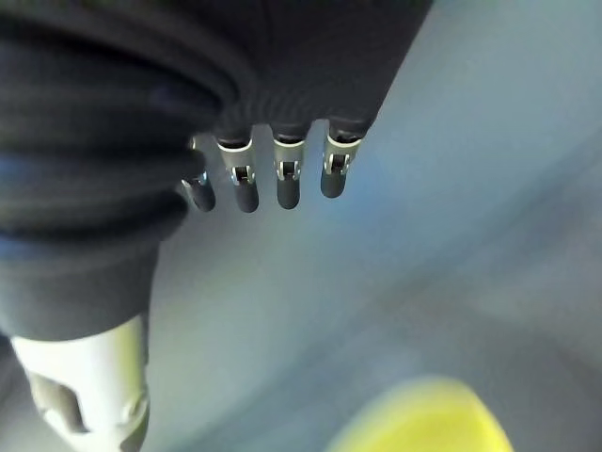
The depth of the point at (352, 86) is 0.071 m.
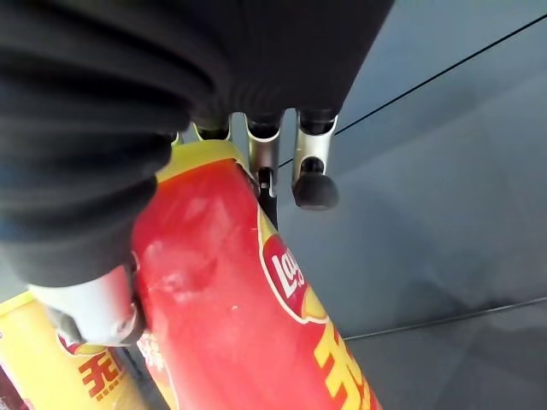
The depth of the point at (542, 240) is 0.222 m.
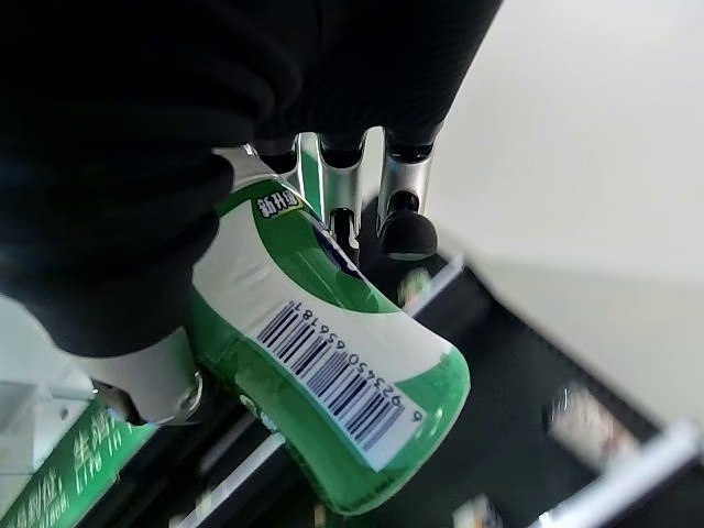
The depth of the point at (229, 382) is 0.089 m.
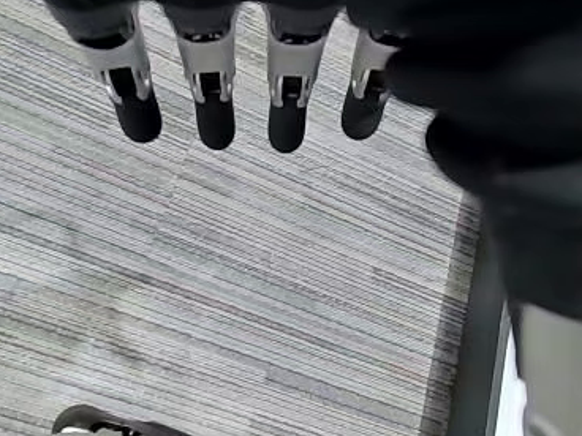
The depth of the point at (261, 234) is 0.677 m.
